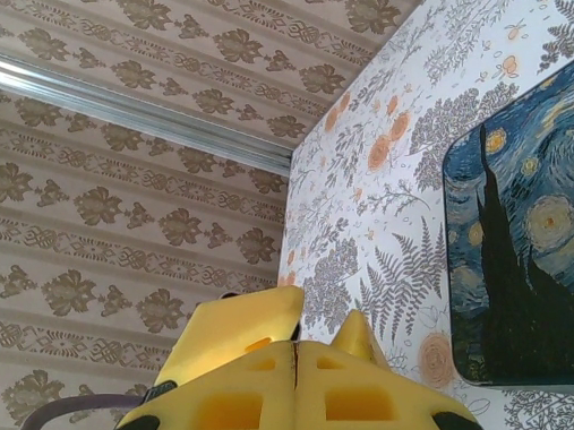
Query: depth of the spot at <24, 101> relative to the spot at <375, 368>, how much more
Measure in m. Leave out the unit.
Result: 0.647
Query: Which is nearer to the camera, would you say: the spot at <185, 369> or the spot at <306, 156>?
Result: spot at <185, 369>
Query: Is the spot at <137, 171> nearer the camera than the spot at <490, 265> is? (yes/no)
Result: no
